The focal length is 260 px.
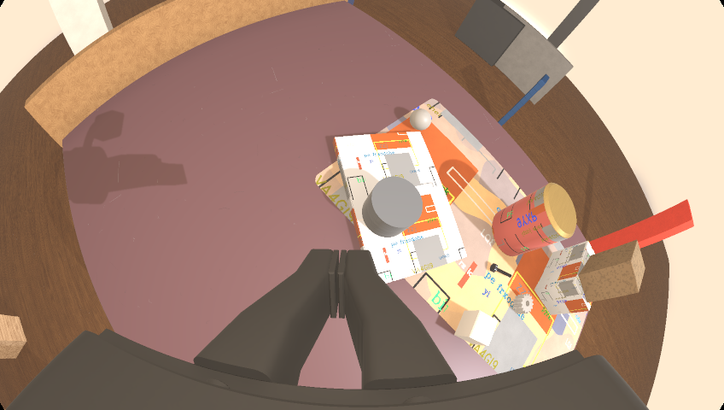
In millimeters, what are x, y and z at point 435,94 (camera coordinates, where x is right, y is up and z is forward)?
(134, 200, 422)

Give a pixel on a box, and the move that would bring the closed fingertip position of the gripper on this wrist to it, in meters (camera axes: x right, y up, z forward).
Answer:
(613,272), offset (0.328, -0.060, 0.105)

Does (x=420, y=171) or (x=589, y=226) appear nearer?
(x=420, y=171)

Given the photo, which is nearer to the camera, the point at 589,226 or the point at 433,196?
the point at 433,196

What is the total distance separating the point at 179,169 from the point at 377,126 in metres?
0.277

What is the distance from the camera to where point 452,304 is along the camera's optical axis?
0.945 ft

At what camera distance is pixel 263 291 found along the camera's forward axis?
0.244 metres

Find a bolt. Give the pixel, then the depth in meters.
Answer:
(499, 270), 0.313 meters

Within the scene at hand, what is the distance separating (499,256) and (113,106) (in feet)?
2.180

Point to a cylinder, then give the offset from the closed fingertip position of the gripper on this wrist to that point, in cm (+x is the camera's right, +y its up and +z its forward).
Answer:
(392,207), offset (3.9, 2.4, 15.6)

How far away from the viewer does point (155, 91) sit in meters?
0.292

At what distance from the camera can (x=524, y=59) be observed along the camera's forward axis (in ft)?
5.774

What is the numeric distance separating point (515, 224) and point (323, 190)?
249 millimetres

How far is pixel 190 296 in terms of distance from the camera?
220 millimetres

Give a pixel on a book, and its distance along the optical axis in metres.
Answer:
[417,167], 0.332 metres

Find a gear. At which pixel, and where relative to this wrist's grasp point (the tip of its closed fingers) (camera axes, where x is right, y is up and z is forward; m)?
[522,303], offset (0.234, -0.112, 0.192)

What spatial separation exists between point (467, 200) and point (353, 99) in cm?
22.7

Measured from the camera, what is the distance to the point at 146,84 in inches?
11.47

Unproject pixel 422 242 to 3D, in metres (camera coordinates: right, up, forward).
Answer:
(0.071, -0.044, 0.295)

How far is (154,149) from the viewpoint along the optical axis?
26.3 cm

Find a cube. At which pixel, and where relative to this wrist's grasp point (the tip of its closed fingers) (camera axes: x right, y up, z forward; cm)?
(476, 327), offset (13.9, -11.3, 14.9)

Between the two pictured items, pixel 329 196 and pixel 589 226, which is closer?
pixel 329 196

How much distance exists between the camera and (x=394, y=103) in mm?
385
